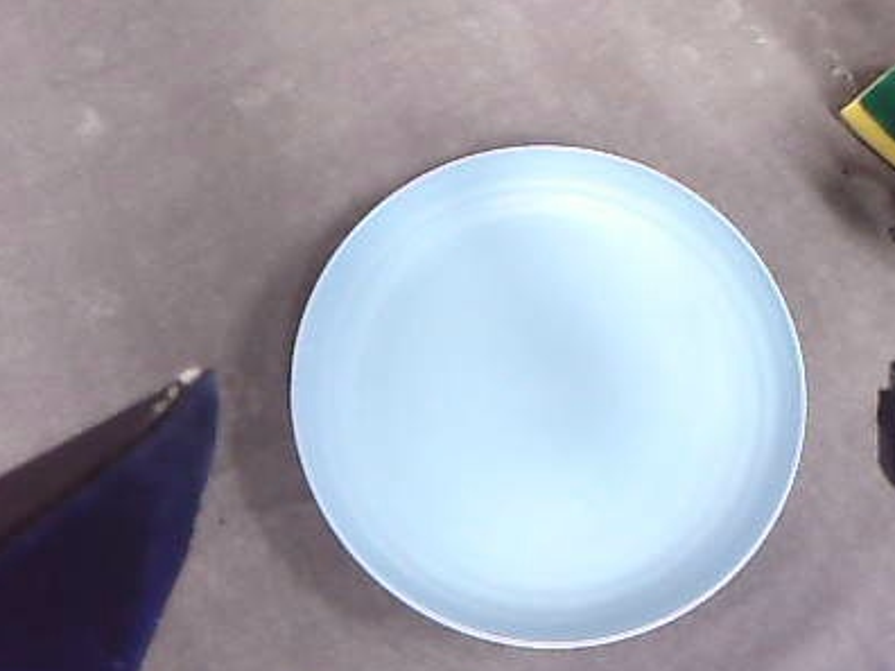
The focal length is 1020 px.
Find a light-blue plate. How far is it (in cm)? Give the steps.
Position in the image: (484, 360)
Edges: (292, 397), (803, 397)
Span in the image = 803 - 292 = 511 px
Actual span: about 20.1 cm
Depth = focal length * actual span / span in the image = 1020 * 20.1 / 511 = 40.1 cm
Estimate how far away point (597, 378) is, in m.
0.425
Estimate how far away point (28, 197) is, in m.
0.449
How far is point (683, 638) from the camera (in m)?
0.063
